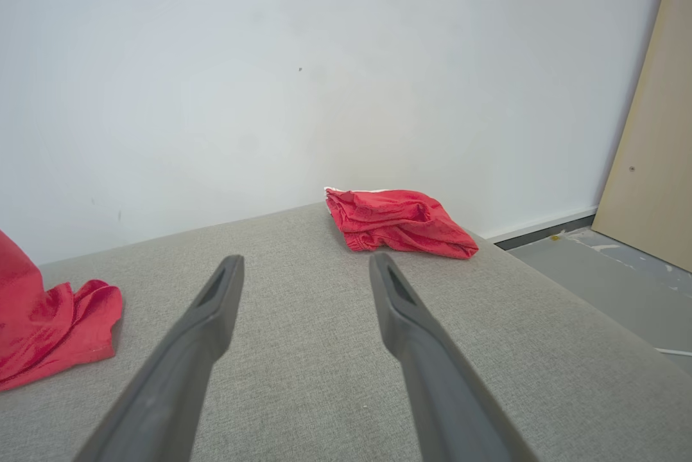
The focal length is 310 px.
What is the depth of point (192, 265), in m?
0.367
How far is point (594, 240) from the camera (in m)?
0.963
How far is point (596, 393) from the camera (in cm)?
20.3
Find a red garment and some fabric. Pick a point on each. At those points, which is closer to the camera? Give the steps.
Red garment: at (395, 218), depth ≈ 33.1 cm
Fabric: at (307, 403), depth ≈ 21.2 cm
Comparison: 21.2 < 33.1
Answer: fabric
